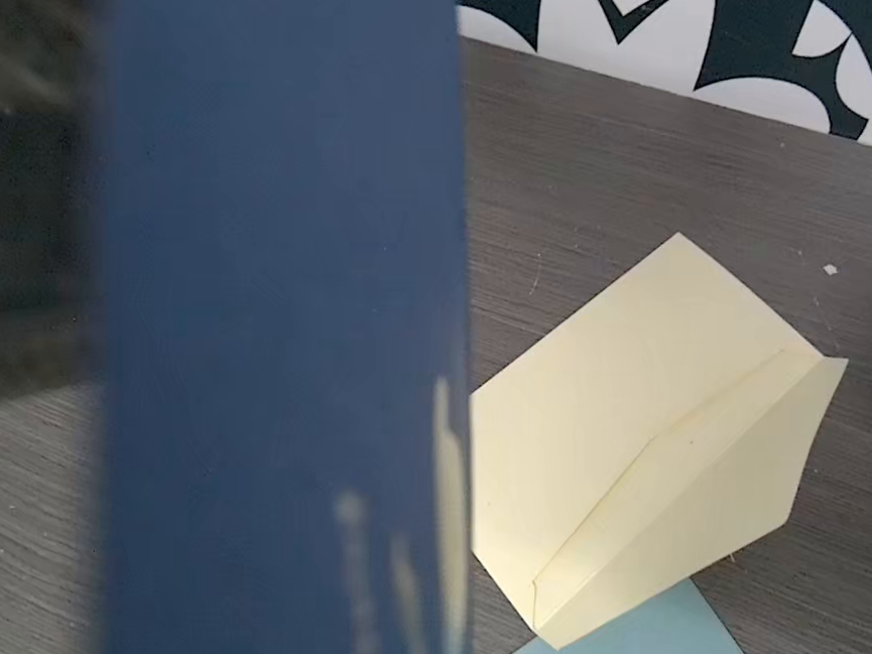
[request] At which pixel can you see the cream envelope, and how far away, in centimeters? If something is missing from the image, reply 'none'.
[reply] (641, 436), 36.0 centimetres
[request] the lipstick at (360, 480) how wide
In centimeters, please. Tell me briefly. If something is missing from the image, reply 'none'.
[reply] none
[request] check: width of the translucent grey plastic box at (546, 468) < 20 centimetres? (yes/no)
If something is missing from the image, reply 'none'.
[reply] none
